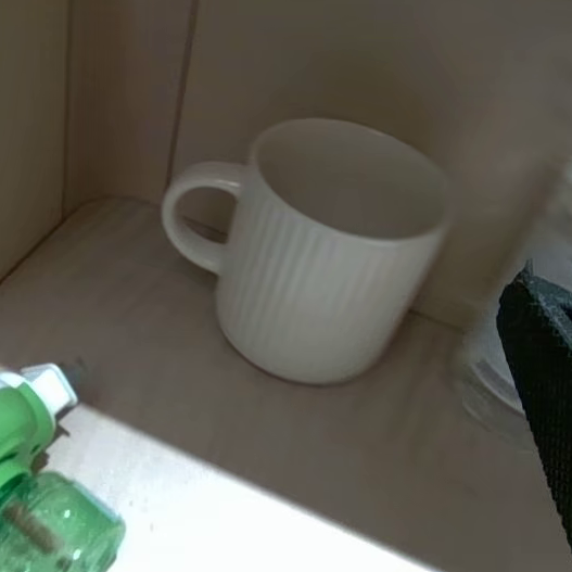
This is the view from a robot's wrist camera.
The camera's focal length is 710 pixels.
**Question:** Any idea how wide the white mug is? Answer in inches.
**Answer:** 4.7

**Question:** How far into the scene is the white mug, counting from the camera? Answer in inches.
**Answer:** 11.2

